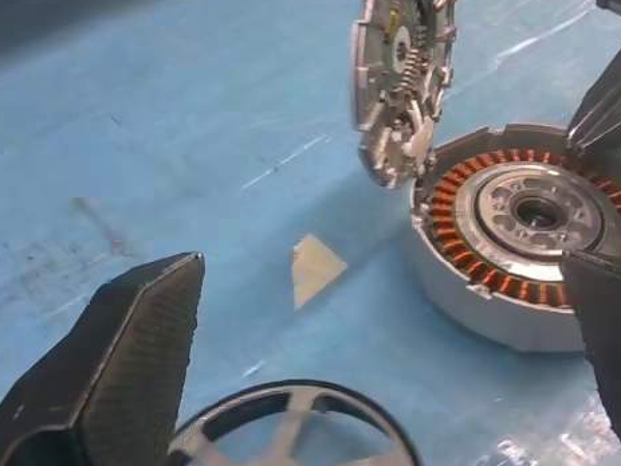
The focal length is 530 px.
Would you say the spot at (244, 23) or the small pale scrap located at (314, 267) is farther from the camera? the spot at (244, 23)
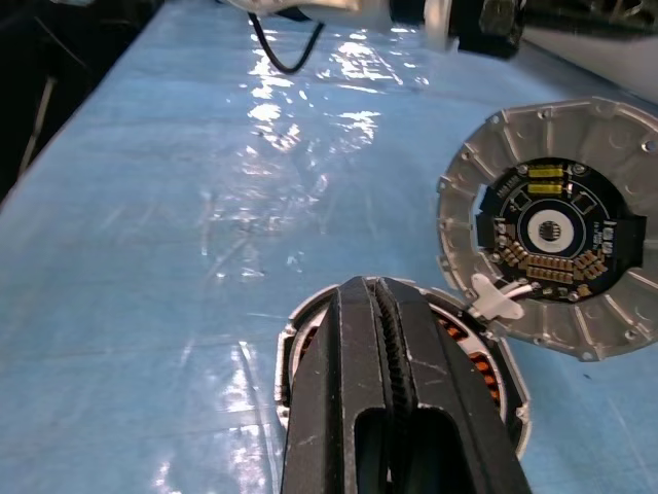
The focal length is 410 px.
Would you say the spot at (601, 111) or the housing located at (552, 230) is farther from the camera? the housing located at (552, 230)
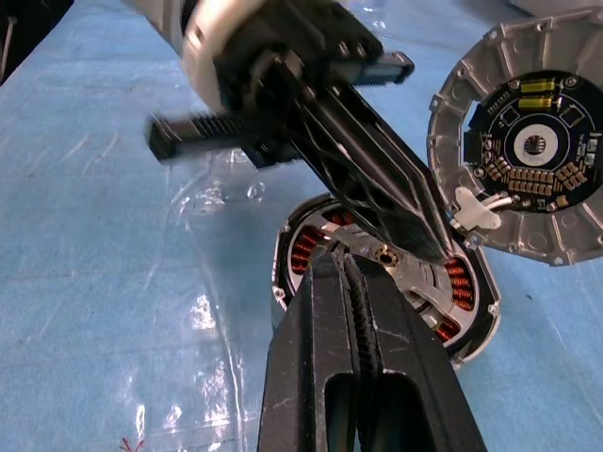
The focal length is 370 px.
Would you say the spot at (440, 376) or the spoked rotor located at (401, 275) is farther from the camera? the spoked rotor located at (401, 275)
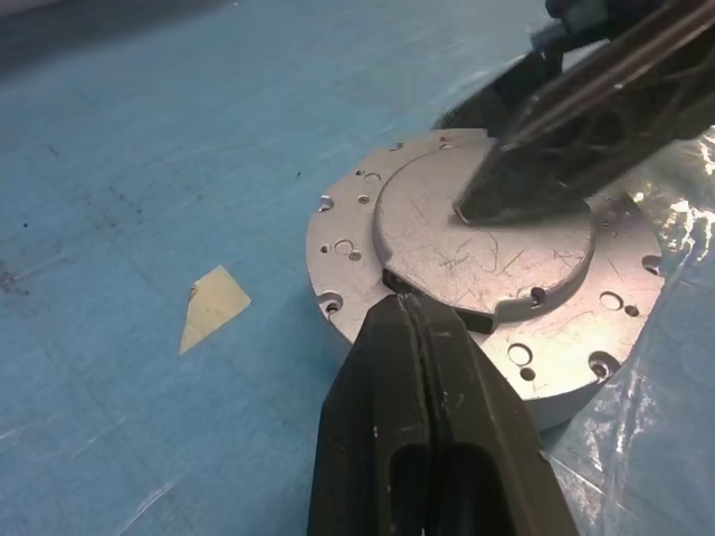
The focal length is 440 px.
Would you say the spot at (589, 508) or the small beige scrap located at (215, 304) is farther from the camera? the small beige scrap located at (215, 304)
